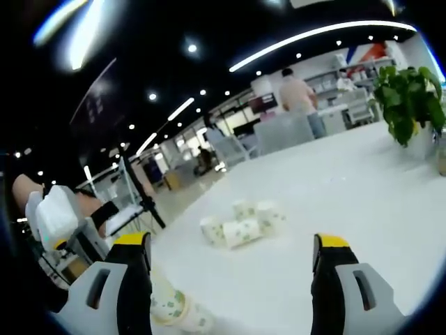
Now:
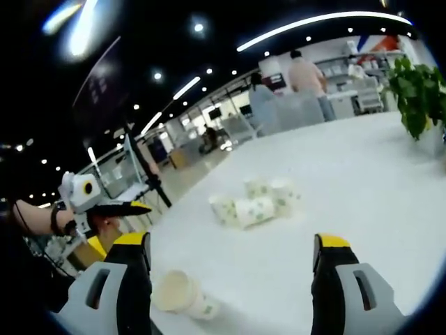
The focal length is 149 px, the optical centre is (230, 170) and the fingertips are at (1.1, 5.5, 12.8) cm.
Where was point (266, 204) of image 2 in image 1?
[252, 225]
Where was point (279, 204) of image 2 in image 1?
[264, 225]
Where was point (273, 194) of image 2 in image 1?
[259, 216]
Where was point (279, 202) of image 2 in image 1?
[264, 223]
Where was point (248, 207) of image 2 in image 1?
[235, 229]
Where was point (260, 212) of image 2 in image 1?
[246, 233]
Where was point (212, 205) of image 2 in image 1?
[203, 227]
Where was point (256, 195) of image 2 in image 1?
[243, 217]
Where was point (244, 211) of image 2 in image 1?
[232, 233]
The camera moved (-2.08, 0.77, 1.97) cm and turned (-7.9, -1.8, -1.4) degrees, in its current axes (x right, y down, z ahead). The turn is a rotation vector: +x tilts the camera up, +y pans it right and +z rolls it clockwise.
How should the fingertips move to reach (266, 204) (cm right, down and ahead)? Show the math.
Same point in image 1: (252, 225)
Lens distortion: small
Without the rotation = (252, 225) rotated by (7.9, 1.8, 1.4) degrees = (255, 203)
Disparity in x = 255 - 266 = -11 px
Pixels from centre = 255 - 230 = 25 px
Depth = (focal length × move right - pixels from centre × move ahead) / disparity = (149 × (-2.08) - 25 × 1.97) / (-11) = (-309.92 - 49.25) / (-11) = -359.17 / (-11) = 32.7 cm
Right of the camera ≈ 8.2 cm
Down from the camera ≈ 7.8 cm
From the fingertips = (right, down, depth) - fingertips = (8.2, 7.8, 32.7) - (1.1, 5.5, 12.8) = (7.1, 2.3, 19.9) cm
Between the fingers? no
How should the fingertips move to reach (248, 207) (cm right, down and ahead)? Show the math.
Same point in image 1: (235, 229)
Lens distortion: small
Without the rotation = (235, 229) rotated by (7.9, 1.8, 1.4) degrees = (238, 207)
Disparity in x = 238 - 248 = -10 px
Pixels from centre = 238 - 230 = 8 px
Depth = (focal length × move right - pixels from centre × move ahead) / disparity = (149 × (-2.08) - 8 × 1.97) / (-10) = (-309.92 - 15.76) / (-10) = -325.68 / (-10) = 32.6 cm
Right of the camera ≈ 4.1 cm
Down from the camera ≈ 8.5 cm
From the fingertips = (right, down, depth) - fingertips = (4.1, 8.5, 32.6) - (1.1, 5.5, 12.8) = (3.0, 3.0, 19.8) cm
Between the fingers? no
